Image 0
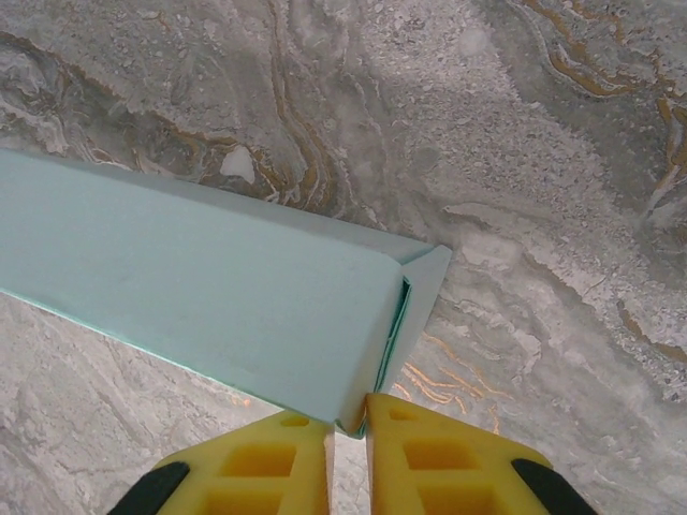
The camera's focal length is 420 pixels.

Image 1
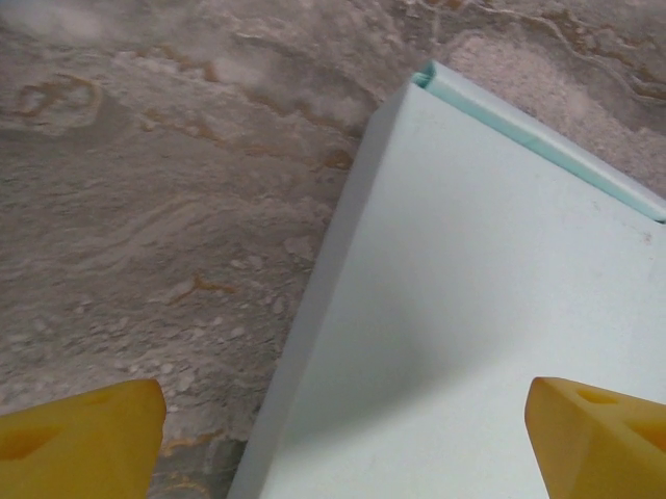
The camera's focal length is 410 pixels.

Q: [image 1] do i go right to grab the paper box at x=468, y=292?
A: Yes
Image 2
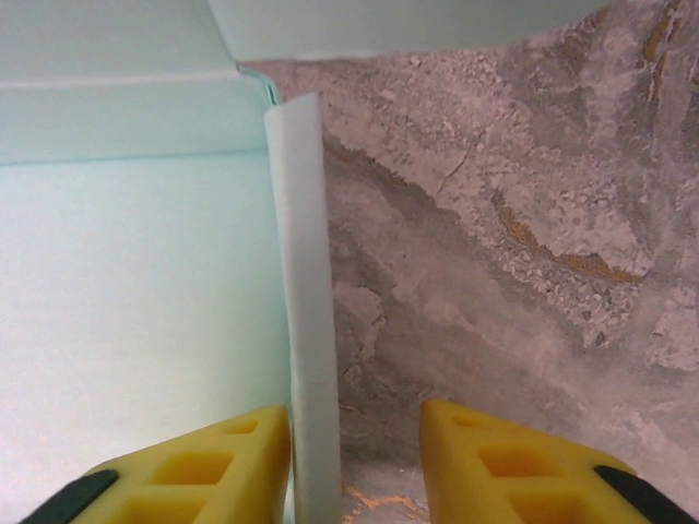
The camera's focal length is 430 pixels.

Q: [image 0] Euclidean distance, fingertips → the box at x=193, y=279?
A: The gap from the gripper tips to the box at x=193, y=279 is around 0.046 metres.
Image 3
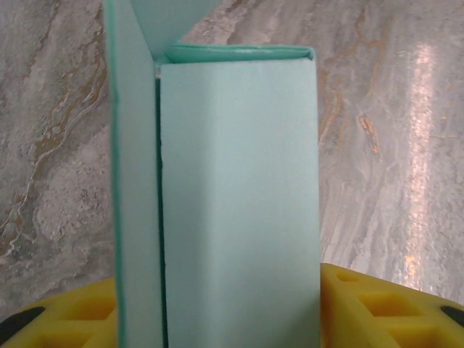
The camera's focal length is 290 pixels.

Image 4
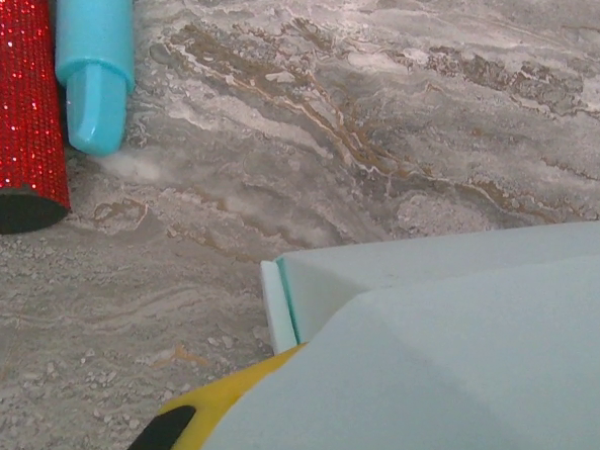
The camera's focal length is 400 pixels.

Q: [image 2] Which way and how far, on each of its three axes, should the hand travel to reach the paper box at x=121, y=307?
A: The hand-frame displacement from the fingertips to the paper box at x=121, y=307 is 0.054 metres to the left, 0.020 metres up and 0.015 metres forward.
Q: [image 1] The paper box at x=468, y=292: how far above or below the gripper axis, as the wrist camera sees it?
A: On the wrist cam picture, the paper box at x=468, y=292 is away from where the fingers aim, vertically, by 0.012 metres up.
